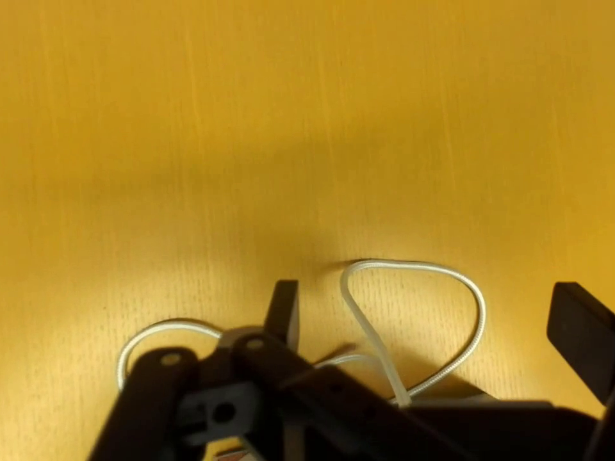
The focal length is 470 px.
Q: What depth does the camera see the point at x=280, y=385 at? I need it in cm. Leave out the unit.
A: 10
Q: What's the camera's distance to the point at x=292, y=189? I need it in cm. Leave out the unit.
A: 38
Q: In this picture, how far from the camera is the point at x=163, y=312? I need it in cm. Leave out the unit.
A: 37
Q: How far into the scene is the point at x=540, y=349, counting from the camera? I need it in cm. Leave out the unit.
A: 40
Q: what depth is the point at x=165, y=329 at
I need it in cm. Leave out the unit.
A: 37
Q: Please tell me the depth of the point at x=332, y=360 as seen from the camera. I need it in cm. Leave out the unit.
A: 38
